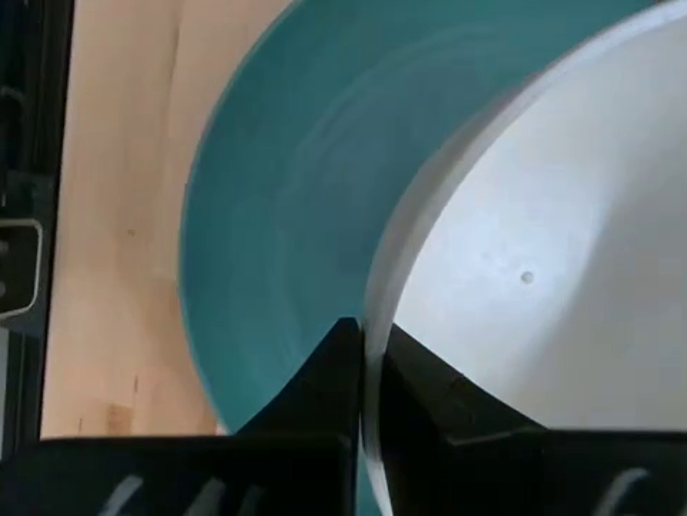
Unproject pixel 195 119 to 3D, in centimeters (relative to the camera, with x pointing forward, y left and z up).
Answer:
(19.7, 6.4, 5.9)

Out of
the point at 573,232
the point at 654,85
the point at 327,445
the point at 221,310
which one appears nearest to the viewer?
the point at 327,445

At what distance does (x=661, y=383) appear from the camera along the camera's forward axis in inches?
5.47

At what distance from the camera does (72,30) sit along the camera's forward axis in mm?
196

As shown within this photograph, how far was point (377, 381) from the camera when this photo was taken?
0.089m

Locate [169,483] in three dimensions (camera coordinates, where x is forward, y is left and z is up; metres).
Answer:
(0.035, 0.014, -0.018)

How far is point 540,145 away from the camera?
115mm

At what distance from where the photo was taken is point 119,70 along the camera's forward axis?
0.200 m

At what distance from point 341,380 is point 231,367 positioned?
0.136 m

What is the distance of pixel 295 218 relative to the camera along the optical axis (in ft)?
0.620

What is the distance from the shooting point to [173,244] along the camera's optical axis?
7.92 inches

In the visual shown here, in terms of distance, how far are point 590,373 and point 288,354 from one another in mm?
115

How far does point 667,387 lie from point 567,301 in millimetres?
39

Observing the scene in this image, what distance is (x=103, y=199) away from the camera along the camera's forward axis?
209mm

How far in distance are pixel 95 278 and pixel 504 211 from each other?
0.184 metres

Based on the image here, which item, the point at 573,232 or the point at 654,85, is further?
the point at 573,232

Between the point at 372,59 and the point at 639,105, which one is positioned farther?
the point at 372,59

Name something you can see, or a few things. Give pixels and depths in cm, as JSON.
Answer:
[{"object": "teal plate", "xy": [274, 215], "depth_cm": 18.9}]
